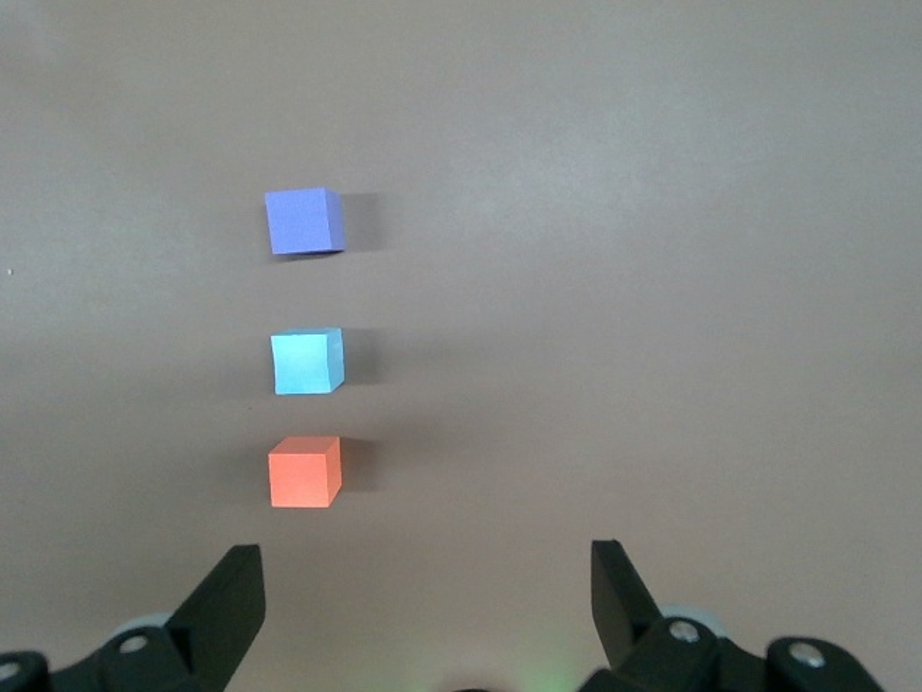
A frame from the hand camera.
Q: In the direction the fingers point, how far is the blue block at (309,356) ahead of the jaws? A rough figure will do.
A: Around 40 cm
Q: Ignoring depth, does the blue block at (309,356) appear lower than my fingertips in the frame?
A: No
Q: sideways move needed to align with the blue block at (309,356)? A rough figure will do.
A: 14 cm to the left
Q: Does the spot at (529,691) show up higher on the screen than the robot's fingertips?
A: No
